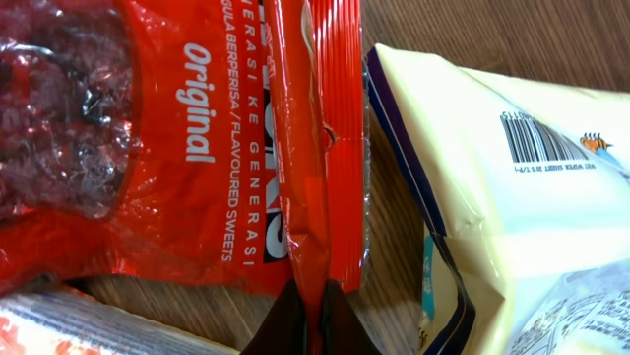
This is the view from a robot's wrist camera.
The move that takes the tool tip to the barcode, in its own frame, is 62 mm to the right, 43 mm up and 11 mm forward.
